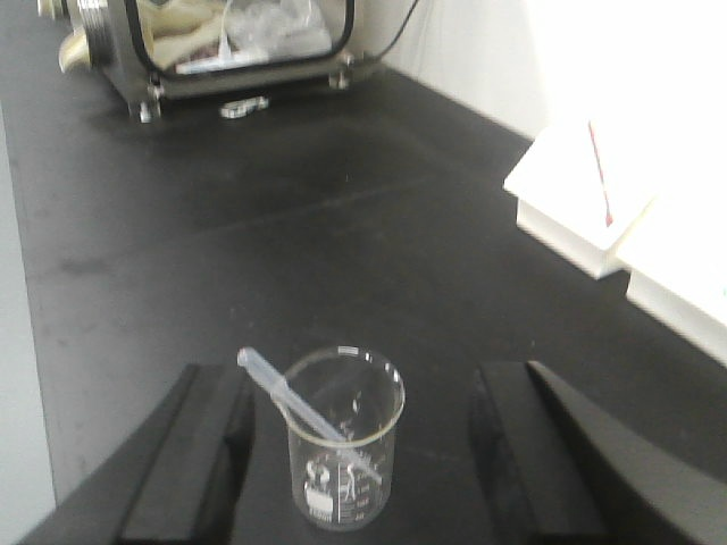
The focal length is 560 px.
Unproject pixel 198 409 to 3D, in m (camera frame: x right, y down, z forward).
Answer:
(-0.029, 0.027, 0.098)

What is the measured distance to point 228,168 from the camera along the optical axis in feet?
2.826

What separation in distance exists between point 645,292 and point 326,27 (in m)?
0.746

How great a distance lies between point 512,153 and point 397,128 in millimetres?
220

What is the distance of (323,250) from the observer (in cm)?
68.3

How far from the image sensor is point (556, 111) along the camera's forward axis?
2.884 ft

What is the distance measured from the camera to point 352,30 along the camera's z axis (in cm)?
101.2

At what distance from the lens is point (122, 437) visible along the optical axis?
17.47 inches

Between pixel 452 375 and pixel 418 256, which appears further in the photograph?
pixel 418 256

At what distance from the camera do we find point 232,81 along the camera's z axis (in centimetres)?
98.9

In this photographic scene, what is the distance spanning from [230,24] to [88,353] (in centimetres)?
72.3

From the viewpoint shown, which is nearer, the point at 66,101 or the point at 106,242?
the point at 106,242

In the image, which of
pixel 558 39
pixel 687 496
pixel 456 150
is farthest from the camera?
pixel 456 150

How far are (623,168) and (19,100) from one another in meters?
1.012

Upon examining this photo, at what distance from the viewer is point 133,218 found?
720mm

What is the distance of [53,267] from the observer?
0.628m

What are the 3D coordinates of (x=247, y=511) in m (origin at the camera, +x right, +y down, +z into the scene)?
(-0.080, 0.178, 0.389)

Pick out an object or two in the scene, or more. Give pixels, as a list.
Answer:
- glass-fronted apparatus (228, 47)
- transparent chemical (342, 436)
